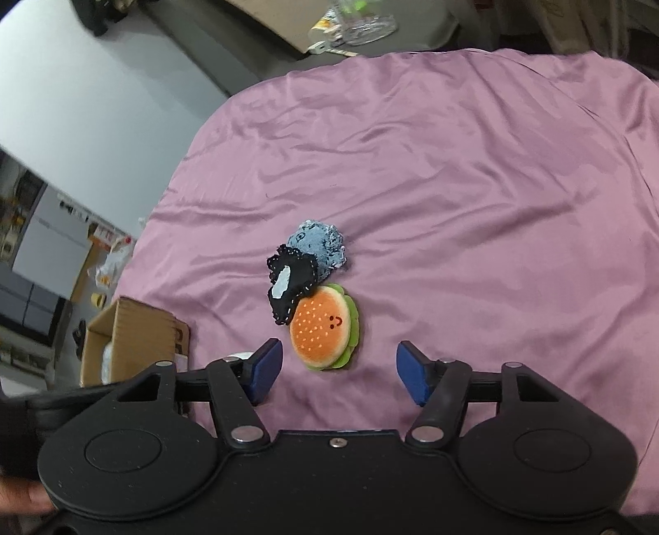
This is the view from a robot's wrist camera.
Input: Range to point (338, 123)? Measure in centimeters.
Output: 34.8 centimeters from the camera.
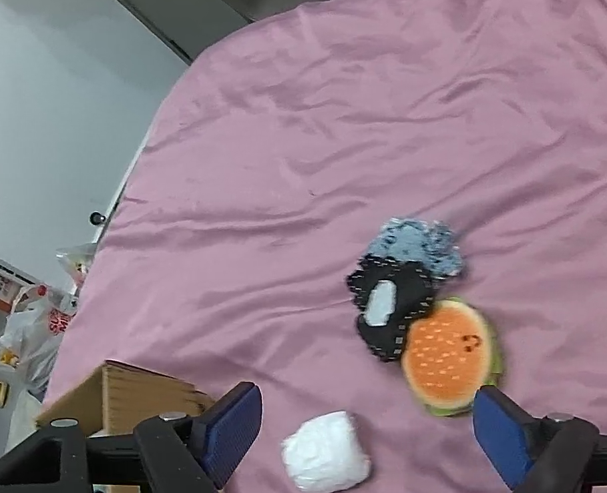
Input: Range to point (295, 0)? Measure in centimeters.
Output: 70.3 centimeters from the camera.
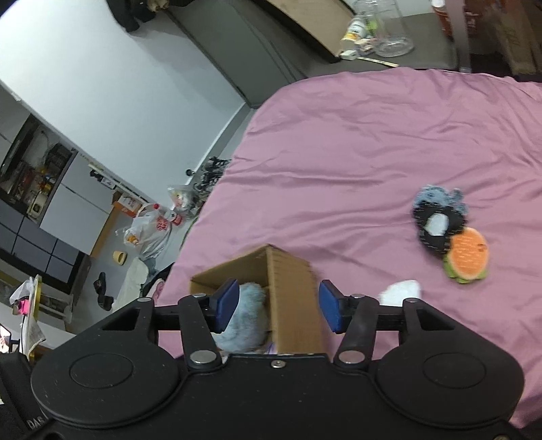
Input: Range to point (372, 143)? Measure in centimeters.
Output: 38.4 centimeters from the camera.
